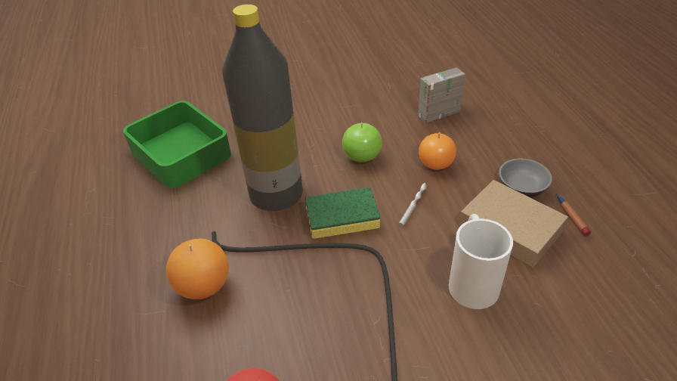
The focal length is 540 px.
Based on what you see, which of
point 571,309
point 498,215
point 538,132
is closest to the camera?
point 571,309

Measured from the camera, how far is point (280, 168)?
79.9 centimetres

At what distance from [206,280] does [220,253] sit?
4.1cm

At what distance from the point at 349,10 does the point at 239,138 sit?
2.336ft

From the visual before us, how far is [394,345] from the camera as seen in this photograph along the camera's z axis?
66.6 cm

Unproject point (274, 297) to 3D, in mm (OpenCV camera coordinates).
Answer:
(-86, 145, 733)

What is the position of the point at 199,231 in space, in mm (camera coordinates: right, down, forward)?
(-212, 63, 827)

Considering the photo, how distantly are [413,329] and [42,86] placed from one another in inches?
37.37

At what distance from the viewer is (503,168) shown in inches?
34.36

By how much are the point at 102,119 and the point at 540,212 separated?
2.685 feet

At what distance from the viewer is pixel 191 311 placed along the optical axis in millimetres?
722

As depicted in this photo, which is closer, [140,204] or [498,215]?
[498,215]

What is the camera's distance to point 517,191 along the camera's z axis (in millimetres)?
832

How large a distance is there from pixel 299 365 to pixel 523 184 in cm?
45.9

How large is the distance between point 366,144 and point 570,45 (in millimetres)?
597

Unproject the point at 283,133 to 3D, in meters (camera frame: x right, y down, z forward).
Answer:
(-0.077, -0.080, 0.763)

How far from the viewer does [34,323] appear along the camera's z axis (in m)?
0.72

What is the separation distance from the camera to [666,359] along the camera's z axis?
2.112ft

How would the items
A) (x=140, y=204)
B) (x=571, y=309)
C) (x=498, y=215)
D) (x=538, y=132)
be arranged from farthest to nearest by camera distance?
1. (x=538, y=132)
2. (x=140, y=204)
3. (x=498, y=215)
4. (x=571, y=309)

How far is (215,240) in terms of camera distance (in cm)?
80.5

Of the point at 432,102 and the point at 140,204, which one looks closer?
the point at 140,204

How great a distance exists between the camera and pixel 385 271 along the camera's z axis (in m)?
0.75

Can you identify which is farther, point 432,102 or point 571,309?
point 432,102
